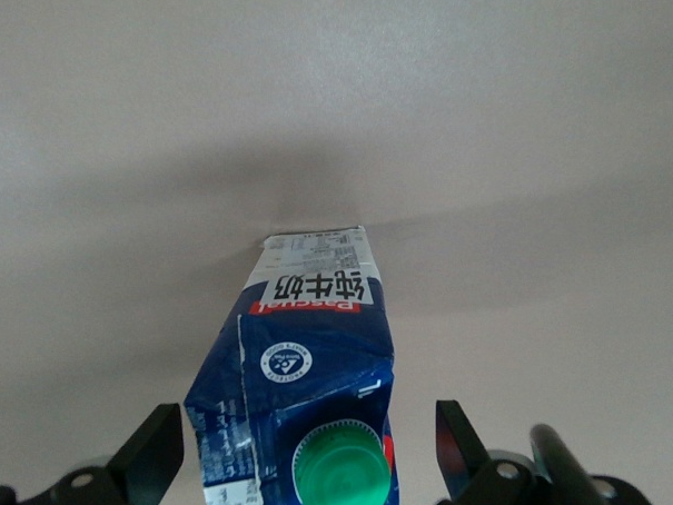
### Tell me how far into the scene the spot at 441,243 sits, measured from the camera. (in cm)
32.4

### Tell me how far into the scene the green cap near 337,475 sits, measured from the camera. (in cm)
13.2

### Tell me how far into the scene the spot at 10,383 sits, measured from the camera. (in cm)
34.4

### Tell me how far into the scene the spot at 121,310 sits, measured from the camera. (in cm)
32.8

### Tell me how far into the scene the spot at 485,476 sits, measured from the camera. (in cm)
10.3

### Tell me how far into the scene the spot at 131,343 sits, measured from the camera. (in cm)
33.8

